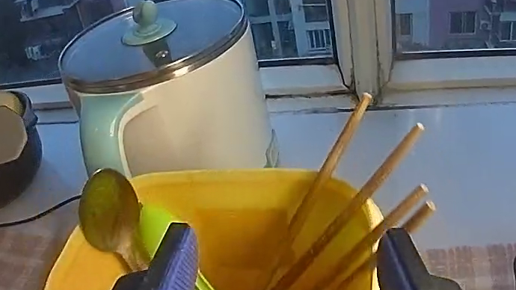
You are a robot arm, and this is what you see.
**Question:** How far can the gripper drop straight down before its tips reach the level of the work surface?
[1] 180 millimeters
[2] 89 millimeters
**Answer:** 1

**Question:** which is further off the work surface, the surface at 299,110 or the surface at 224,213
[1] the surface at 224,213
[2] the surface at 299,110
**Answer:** 1

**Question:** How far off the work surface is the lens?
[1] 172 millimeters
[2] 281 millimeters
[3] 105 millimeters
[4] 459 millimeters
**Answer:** 2

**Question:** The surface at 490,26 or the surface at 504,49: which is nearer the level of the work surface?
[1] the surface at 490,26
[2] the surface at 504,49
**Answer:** 2

